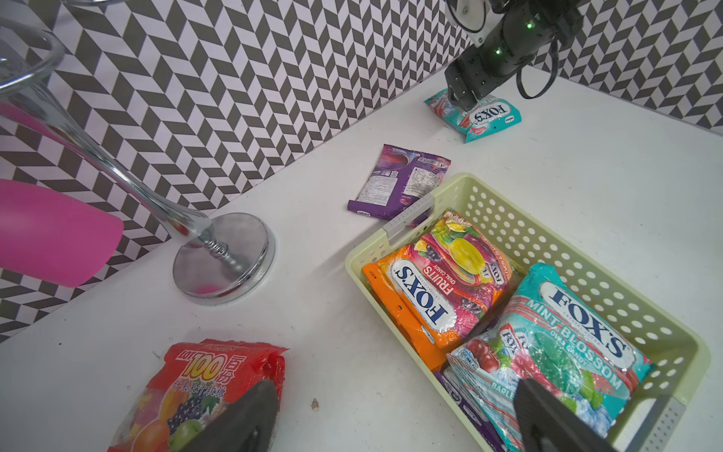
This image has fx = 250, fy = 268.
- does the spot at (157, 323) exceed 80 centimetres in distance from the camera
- No.
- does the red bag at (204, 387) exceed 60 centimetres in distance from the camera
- No.
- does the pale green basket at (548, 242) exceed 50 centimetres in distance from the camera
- No.
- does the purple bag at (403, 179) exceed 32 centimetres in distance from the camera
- Yes.
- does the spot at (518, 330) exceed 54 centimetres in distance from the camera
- No.
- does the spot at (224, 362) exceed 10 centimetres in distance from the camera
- Yes.
